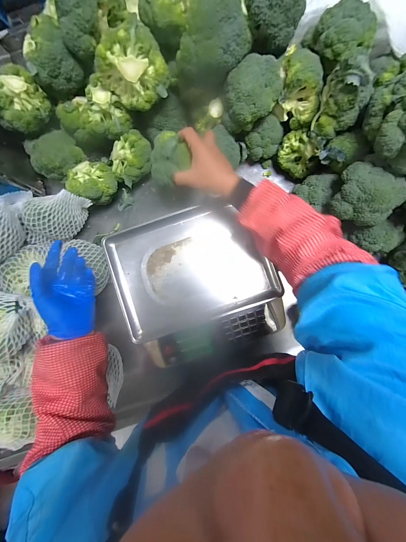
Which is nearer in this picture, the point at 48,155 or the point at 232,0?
the point at 232,0

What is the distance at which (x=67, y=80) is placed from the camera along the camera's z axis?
1.503 ft

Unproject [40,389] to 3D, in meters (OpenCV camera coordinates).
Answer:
(-0.233, 0.169, 0.307)

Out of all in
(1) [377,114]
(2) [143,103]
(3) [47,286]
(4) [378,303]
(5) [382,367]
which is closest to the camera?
(5) [382,367]

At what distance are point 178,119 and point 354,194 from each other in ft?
1.418

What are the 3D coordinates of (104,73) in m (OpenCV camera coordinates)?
(-0.196, -0.391, 0.424)

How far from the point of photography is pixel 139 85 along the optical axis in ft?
1.396

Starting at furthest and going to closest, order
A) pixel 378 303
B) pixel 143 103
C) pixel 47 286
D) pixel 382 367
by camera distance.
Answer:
pixel 143 103 → pixel 47 286 → pixel 378 303 → pixel 382 367

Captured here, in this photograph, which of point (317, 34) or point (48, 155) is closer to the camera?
point (317, 34)

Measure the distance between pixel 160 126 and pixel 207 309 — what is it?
0.448 m

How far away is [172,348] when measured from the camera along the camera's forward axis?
1.661ft

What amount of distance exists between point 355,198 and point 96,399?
58.5 centimetres

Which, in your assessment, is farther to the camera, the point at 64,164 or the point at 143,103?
the point at 64,164

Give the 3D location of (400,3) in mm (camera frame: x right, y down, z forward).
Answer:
(410, -555, 445)

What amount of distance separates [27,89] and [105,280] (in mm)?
429

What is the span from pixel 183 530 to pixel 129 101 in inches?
24.09

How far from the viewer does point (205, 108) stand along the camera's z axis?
1.642 feet

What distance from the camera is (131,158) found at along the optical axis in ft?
1.649

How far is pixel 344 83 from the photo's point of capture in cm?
38.2

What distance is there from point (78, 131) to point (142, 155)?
17.2cm

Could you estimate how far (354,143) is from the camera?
0.440 meters

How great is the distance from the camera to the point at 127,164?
518 mm

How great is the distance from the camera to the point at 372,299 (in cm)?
22.4
